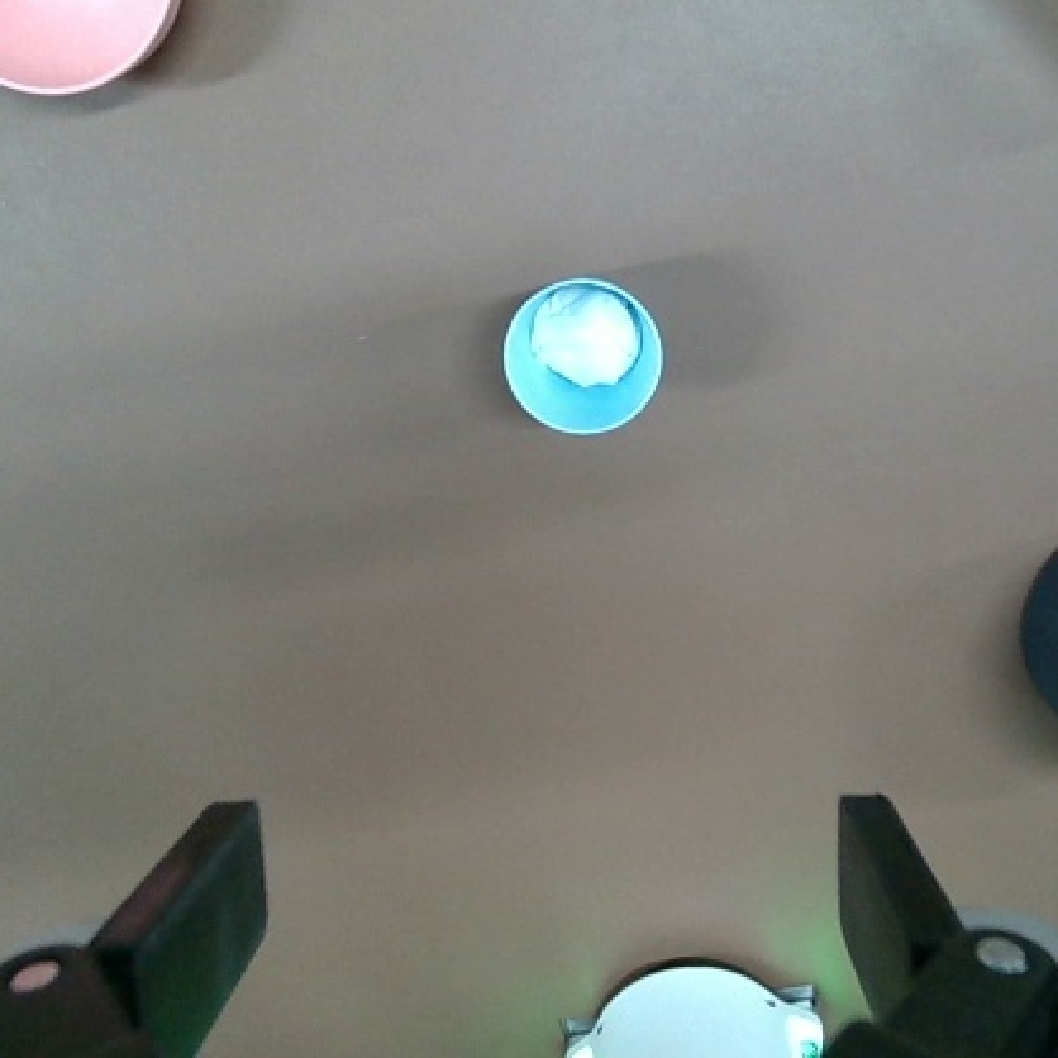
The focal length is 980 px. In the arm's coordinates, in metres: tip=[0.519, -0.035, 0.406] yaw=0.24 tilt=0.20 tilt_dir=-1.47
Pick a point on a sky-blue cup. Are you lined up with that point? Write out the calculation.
Sky-blue cup: at (565, 406)
Where the gripper would land: (611, 340)
Gap right in the image: about -0.025 m
Gap up in the image: about -0.034 m
Image right, in the arm's axes = (cos(yaw), sin(yaw)) = (cos(0.24), sin(0.24)) = (0.971, 0.238)
Image up, in the arm's axes = (-sin(yaw), cos(yaw)) = (-0.238, 0.971)
Move = gap right * image right + gap up * image up = -0.025 * (0.971, 0.238) + (-0.034) * (-0.238, 0.971) = (-0.016, -0.039) m
Goal = tip + move = (0.519, -0.035) + (-0.016, -0.039) = (0.503, -0.074) m
Length of the move = sqrt((-0.016)^2 + (-0.039)^2) = 0.042 m
Lined up (within 0.02 m)? 0.042 >= 0.02, so no
